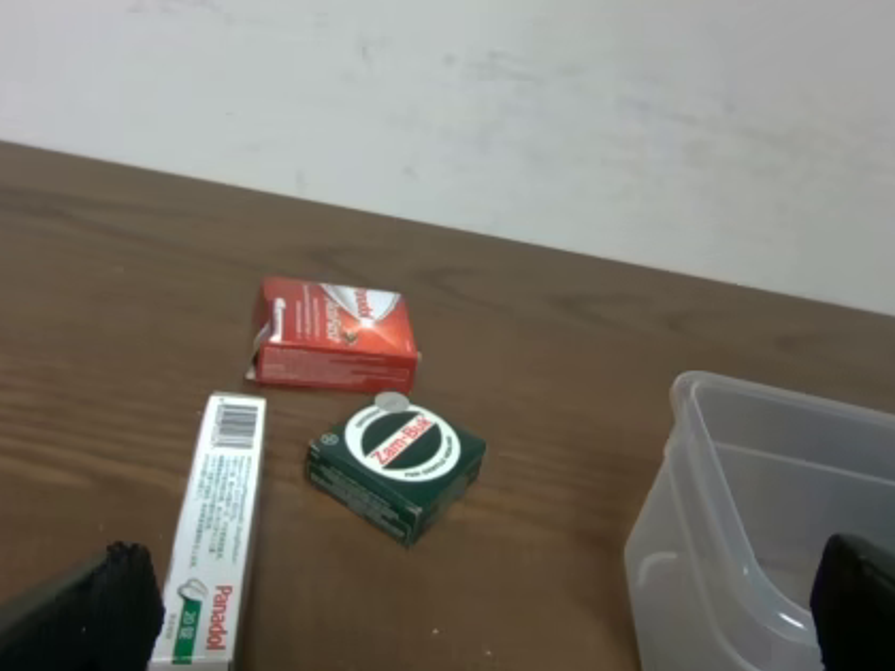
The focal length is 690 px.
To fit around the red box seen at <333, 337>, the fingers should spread 0.087 metres.
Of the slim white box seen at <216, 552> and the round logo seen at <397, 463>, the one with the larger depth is the round logo.
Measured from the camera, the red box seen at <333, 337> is 0.381 metres away.
